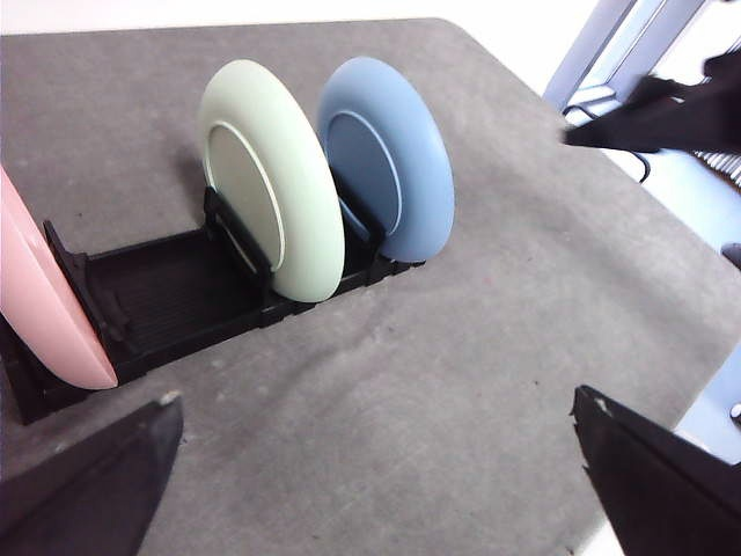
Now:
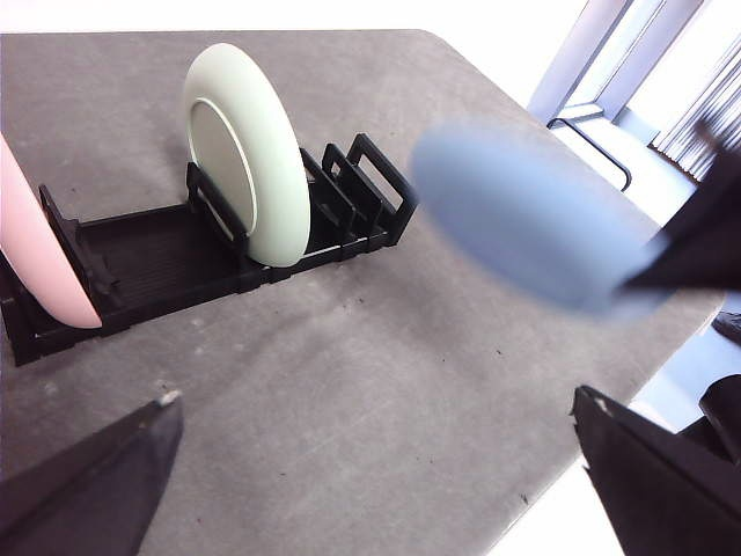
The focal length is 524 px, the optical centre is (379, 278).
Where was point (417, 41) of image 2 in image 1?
[435, 31]
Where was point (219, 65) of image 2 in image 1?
[238, 84]
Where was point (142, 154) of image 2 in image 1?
[153, 170]
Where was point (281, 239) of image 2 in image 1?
[312, 276]
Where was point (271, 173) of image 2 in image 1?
[302, 212]
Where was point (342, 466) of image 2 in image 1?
[378, 525]
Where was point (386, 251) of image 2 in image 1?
[414, 272]
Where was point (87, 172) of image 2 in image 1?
[94, 193]
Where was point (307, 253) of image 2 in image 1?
hidden
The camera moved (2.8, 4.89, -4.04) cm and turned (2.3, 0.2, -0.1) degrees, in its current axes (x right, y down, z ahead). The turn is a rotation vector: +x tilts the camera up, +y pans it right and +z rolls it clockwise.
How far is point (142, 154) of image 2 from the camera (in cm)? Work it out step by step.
Match in image 1: (153, 170)
Lens distortion: small
Without the rotation = (153, 170) rotated by (-2.3, -0.2, 0.1) degrees = (153, 191)
Shift in y = 191 − 154 = 37 px
Pixels from centre = 191 − 278 = -87 px
Depth = (focal length × move down − pixels from centre × move ahead) ÷ shift = (524 × 4.89 − (-87) × (-4.04)) ÷ 37 = (2562.36 − 351.48) ÷ 37 = 2210.88 ÷ 37 = 59.8 cm
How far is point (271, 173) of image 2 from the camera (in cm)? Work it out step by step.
Match in image 1: (302, 212)
Lens distortion: small
Without the rotation = (302, 212) rotated by (-2.3, -0.2, 0.1) degrees = (301, 233)
Shift in y = 233 − 173 = 60 px
Pixels from centre = 233 − 278 = -45 px
Depth = (focal length × move down − pixels from centre × move ahead) ÷ shift = (524 × 4.89 − (-45) × (-4.04)) ÷ 60 = (2562.36 − 181.8) ÷ 60 = 2380.56 ÷ 60 = 39.7 cm
